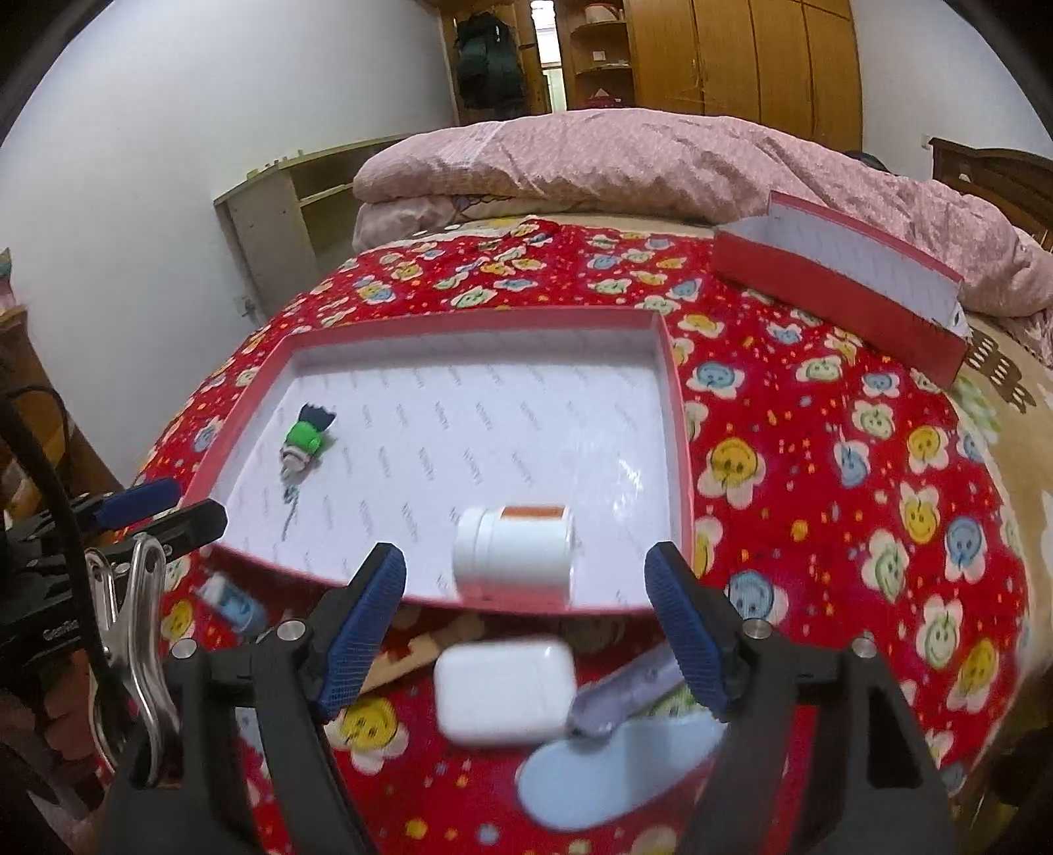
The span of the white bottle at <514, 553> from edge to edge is 4.4cm.
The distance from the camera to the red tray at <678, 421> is 18.1cm.
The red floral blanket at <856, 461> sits 17.5cm from the camera.
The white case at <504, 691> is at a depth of 12.7cm.
